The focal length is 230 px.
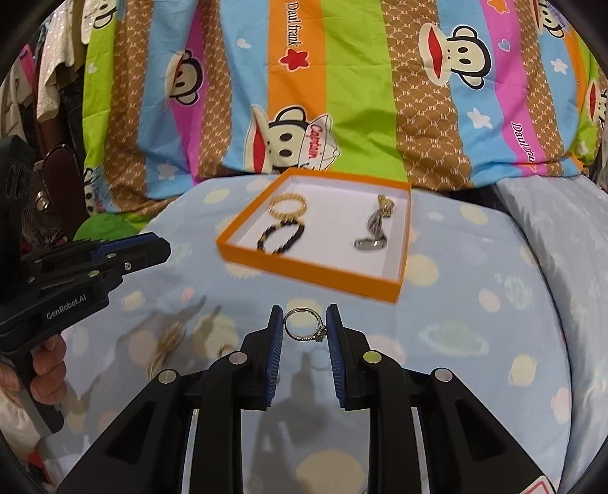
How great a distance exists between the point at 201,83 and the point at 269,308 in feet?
2.247

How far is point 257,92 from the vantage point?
1.404 ft

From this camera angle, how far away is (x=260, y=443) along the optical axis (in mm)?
135

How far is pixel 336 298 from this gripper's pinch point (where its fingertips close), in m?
0.102

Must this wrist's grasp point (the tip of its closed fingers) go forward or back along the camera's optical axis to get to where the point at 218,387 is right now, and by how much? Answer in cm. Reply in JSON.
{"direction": "back", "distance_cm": 6.8}

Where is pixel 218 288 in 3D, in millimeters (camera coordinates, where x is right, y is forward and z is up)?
(-98, 252, -38)

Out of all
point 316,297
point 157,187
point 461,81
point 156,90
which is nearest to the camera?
point 316,297

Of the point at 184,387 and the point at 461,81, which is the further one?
the point at 461,81

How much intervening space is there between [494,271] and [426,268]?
9.7cm

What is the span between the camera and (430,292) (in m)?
0.217

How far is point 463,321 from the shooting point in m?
0.186

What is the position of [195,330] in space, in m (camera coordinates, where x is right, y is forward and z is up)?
(-0.114, 0.216, -0.077)

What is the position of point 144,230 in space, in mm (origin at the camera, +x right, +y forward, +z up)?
(-305, 370, 47)

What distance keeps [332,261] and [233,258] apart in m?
0.117

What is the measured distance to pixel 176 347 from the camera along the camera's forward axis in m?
0.202

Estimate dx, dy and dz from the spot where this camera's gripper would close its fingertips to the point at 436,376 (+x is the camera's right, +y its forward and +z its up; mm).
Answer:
(44, -66, -4)

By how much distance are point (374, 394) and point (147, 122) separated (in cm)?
67.9

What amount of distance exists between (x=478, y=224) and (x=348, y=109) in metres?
0.339

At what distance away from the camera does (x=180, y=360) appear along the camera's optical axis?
0.627 ft

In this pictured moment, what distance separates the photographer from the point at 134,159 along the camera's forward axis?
0.489 meters

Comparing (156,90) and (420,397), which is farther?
(156,90)

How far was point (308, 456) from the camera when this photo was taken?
0.125 m

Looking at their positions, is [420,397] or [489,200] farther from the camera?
[489,200]

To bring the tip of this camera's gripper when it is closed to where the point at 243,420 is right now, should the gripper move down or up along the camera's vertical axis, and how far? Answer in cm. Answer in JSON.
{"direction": "down", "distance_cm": 9.5}

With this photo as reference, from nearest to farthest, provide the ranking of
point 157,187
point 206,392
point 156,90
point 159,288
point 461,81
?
point 206,392 < point 159,288 < point 461,81 < point 156,90 < point 157,187

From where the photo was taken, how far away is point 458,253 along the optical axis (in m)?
0.248

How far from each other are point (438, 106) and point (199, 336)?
0.574m
